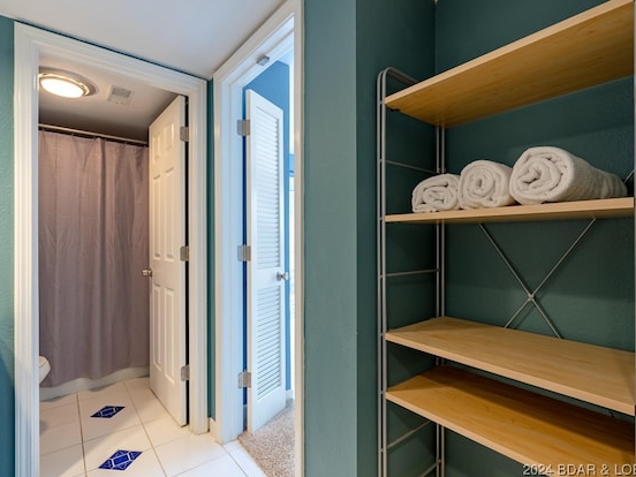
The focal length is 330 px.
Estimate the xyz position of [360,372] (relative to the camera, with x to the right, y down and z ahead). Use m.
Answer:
(0.14, 0.45, 1.11)

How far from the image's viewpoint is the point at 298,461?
4.41 ft

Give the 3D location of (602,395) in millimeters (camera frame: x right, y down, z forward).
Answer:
(574, 318, 670)

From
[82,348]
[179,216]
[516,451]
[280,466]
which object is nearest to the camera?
[516,451]

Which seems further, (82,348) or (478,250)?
(82,348)

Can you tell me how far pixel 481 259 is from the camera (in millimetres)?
1267

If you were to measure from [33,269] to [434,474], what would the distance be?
6.34 ft

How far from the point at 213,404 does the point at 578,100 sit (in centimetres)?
227

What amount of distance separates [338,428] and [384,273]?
22.4 inches

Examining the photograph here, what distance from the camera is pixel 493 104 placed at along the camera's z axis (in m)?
1.13

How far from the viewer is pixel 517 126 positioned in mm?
1172

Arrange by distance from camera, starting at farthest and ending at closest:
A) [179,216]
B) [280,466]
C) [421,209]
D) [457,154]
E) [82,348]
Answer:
[82,348]
[179,216]
[280,466]
[457,154]
[421,209]

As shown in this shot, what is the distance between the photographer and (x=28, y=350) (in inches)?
57.7

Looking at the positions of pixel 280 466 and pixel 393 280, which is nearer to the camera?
pixel 393 280

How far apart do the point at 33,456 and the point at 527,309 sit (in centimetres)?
213

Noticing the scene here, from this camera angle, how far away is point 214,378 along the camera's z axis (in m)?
2.01

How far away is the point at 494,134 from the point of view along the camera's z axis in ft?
4.04

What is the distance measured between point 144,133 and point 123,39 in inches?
61.0

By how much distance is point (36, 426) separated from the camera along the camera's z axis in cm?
150

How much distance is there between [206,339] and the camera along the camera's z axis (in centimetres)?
203

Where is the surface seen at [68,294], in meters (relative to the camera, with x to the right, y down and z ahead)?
(-1.91, 0.43, 2.56)

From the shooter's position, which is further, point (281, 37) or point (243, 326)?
point (243, 326)

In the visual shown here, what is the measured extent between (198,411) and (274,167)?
5.18 feet
